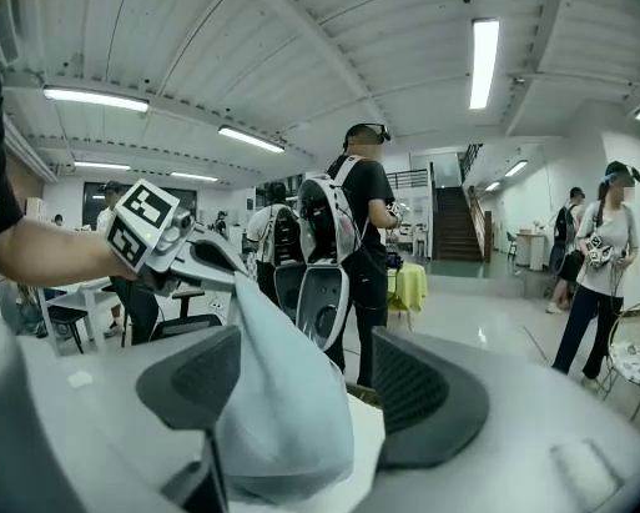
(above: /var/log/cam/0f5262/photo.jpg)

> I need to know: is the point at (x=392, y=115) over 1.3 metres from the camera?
yes
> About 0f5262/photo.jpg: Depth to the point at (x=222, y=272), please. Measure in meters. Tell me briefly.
Around 0.23 metres.
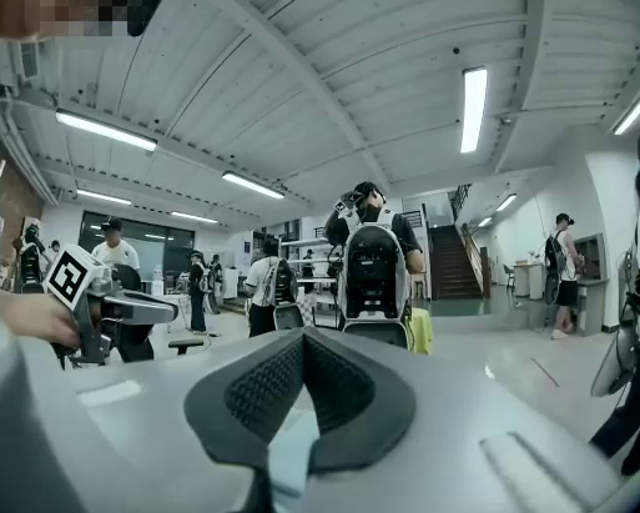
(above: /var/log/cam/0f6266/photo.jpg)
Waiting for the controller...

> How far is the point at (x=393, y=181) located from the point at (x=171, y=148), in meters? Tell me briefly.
Roughly 3.78 metres.
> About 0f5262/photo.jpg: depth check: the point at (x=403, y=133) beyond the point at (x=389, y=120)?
yes
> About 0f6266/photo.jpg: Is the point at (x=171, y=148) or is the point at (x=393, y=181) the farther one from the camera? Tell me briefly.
The more distant is the point at (x=393, y=181).
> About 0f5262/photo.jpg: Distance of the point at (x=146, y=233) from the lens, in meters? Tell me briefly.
It's about 0.15 metres away.
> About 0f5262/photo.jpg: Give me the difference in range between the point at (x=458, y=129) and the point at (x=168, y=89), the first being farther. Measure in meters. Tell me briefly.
Roughly 1.14 metres farther from the camera.
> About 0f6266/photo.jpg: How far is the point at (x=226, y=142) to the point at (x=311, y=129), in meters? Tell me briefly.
The distance is about 1.17 metres.
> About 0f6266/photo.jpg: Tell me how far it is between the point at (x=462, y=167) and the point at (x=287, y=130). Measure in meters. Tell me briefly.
I get 3.10 metres.
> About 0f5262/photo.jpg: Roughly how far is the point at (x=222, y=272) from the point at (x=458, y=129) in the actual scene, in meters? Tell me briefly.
Best guess: 4.04 metres.
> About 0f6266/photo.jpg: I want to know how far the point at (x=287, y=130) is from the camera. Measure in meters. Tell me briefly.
Roughly 1.99 metres.
